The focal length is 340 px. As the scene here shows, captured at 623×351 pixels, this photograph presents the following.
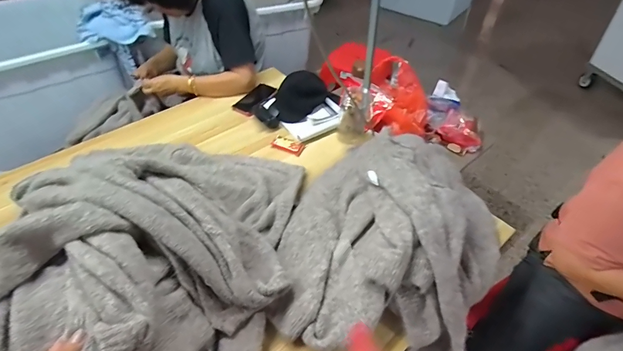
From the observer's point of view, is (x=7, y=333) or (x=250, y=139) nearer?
(x=7, y=333)

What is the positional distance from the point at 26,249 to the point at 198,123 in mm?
634

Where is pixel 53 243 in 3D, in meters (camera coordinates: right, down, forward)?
(-0.398, 0.105, 0.523)

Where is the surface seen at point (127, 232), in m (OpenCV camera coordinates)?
(-0.306, 0.095, 0.563)

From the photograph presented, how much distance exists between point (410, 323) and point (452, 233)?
0.192m

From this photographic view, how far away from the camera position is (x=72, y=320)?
44.4 cm

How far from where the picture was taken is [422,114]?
3.891ft

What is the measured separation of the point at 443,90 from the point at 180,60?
101.0 cm

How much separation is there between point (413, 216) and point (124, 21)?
1.381m

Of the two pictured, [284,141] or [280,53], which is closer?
[284,141]

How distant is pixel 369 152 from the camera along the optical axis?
848 millimetres

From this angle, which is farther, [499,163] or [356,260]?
[499,163]

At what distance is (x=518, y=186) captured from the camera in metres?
1.850

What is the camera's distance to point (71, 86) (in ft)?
4.364

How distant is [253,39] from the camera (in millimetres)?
1211

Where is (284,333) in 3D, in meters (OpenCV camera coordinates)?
(-0.050, 0.289, 0.624)

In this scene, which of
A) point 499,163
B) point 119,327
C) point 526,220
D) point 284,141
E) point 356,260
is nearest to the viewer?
point 119,327

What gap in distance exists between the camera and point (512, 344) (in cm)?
80.1

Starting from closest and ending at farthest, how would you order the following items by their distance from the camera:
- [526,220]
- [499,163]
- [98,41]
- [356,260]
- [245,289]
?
[245,289] < [356,260] < [98,41] < [526,220] < [499,163]

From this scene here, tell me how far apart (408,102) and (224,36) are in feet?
2.201

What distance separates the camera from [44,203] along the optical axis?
22.53 inches

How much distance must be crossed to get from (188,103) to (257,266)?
0.664 metres

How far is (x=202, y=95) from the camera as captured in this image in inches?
44.94
